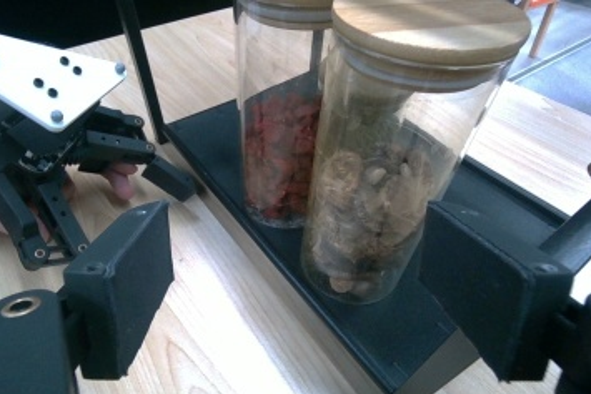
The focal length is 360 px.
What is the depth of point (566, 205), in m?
0.30
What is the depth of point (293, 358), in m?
0.21
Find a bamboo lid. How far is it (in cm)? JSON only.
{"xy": [432, 32], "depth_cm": 11.7}
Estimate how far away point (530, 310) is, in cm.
6.1
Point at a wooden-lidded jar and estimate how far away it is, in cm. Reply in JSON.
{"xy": [422, 54], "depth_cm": 11.1}
